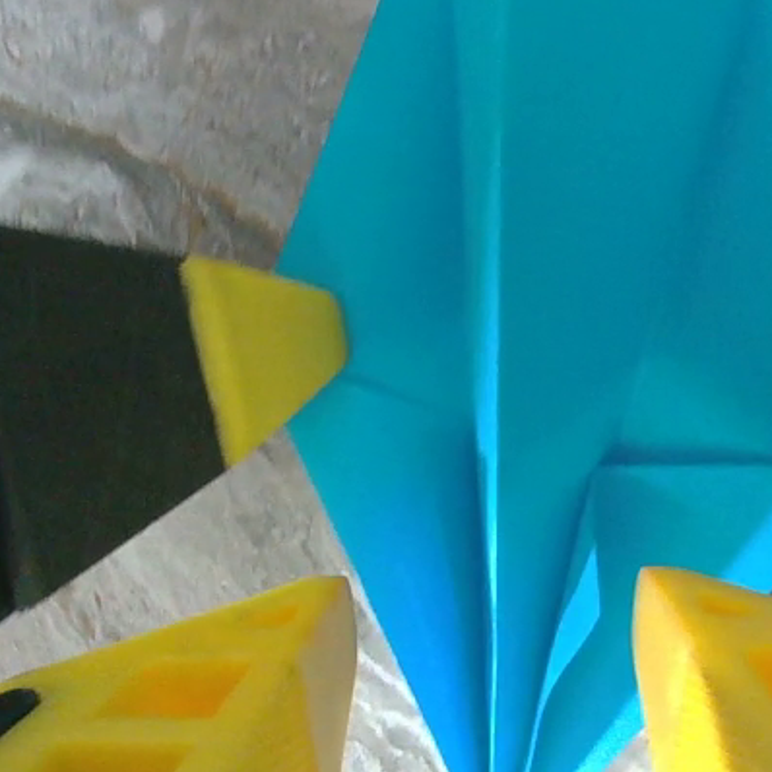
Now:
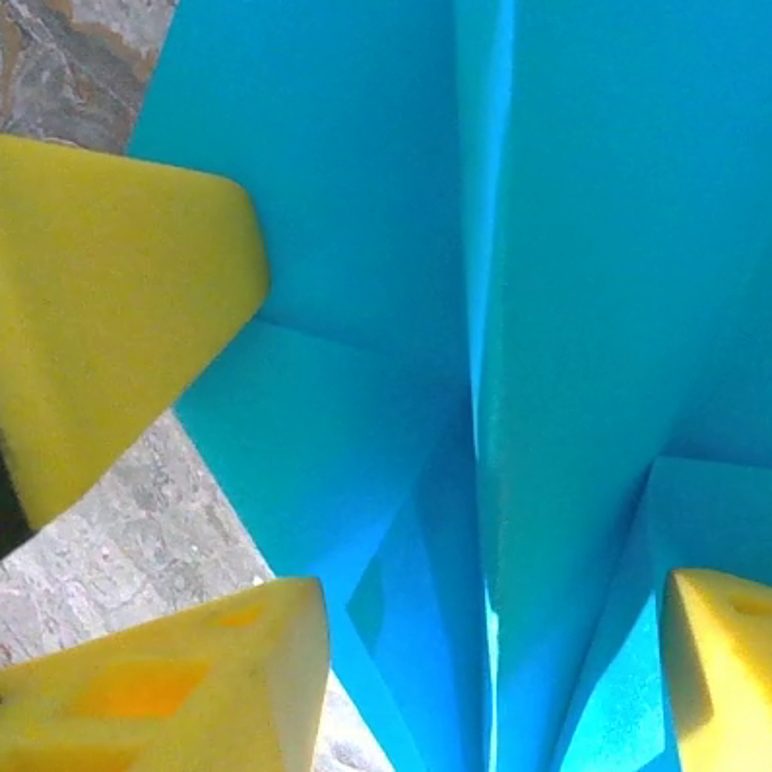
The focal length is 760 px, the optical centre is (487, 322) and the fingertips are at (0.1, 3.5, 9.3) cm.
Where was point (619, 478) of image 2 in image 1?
[576, 471]
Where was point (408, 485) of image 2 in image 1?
[432, 492]
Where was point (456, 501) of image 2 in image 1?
[467, 499]
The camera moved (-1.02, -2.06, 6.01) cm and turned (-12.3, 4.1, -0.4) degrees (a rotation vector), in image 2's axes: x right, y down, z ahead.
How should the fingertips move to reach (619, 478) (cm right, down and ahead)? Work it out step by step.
Match in image 1: (576, 471)
Lens distortion: small
With the camera's turn undone = (576, 471) rotated by (12.3, -4.1, 0.4) degrees = (519, 306)
Shift in y = 306 - 478 = -172 px
Pixels from centre = 306 - 322 = -16 px
Depth = (focal length × move down - pixels from centre × move ahead) / shift = (760 × (-2.06) - (-16) × 6.01) / (-172) = (-1565.6 - (-96.16)) / (-172) = -1469.44 / (-172) = 8.5 cm
Right of the camera = (x - centre x) × depth / focal length = (619 - 487) × 8.5 / 760 = 1.5 cm
Down from the camera = (y - centre y) × depth / focal length = (478 - 322) × 8.5 / 760 = 1.7 cm
Offset = (right, down, depth) - fingertips = (1.5, 1.7, 8.5) - (0.1, 3.5, 9.3) = (1.4, -1.8, -0.8) cm
Is that point where the fingertips would close? no
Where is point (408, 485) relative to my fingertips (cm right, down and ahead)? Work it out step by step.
Match in image 1: (432, 492)
Lens distortion: small
With the camera's turn undone = (432, 492) rotated by (12.3, -4.1, 0.4) degrees = (378, 326)
Shift in y = 326 - 485 = -159 px
Pixels from centre = 326 - 322 = 4 px
Depth = (focal length × move down - pixels from centre × move ahead) / shift = (760 × (-2.06) - 4 × 6.01) / (-159) = (-1565.6 - 24.04) / (-159) = -1589.64 / (-159) = 10.0 cm
Right of the camera = (x - centre x) × depth / focal length = (408 - 487) × 10.0 / 760 = -1.0 cm
Down from the camera = (y - centre y) × depth / focal length = (485 - 322) × 10.0 / 760 = 2.1 cm
Offset = (right, down, depth) - fingertips = (-1.0, 2.1, 10.0) - (0.1, 3.5, 9.3) = (-1.1, -1.4, 0.7) cm
Is that point where the fingertips would close? maybe
